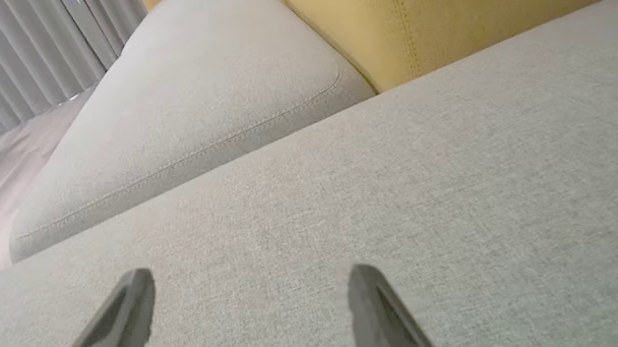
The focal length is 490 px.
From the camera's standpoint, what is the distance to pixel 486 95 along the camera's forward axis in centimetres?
34.8

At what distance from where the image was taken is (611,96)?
291 mm

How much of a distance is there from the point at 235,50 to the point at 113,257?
0.550 metres

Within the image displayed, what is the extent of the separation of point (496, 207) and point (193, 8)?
4.851ft

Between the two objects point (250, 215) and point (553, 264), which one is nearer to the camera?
point (553, 264)

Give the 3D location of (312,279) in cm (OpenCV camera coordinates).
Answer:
(0.2, 5.3, 24.1)

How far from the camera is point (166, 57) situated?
1.005 metres

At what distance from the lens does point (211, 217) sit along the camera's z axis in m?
0.337

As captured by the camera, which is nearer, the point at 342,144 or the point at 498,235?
the point at 498,235

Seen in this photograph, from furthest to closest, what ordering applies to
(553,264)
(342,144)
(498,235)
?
(342,144)
(498,235)
(553,264)

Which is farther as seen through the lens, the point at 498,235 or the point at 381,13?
the point at 381,13

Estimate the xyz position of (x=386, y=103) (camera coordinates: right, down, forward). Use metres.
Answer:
(0.060, -0.054, 0.411)

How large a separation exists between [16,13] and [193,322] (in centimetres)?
390.5

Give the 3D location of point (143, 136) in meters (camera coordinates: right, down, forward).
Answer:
(-0.231, -0.053, 0.667)

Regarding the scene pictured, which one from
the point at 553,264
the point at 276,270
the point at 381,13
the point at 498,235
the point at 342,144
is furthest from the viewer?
the point at 381,13

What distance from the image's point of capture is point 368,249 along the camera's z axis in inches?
9.71

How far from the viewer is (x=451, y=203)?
256 millimetres

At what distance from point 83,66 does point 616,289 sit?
395.4cm

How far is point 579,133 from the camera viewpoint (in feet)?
0.893

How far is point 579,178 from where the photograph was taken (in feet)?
0.795

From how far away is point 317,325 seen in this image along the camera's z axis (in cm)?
21.5

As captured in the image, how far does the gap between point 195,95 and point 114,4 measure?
323.6 centimetres

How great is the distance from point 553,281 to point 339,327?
86 millimetres
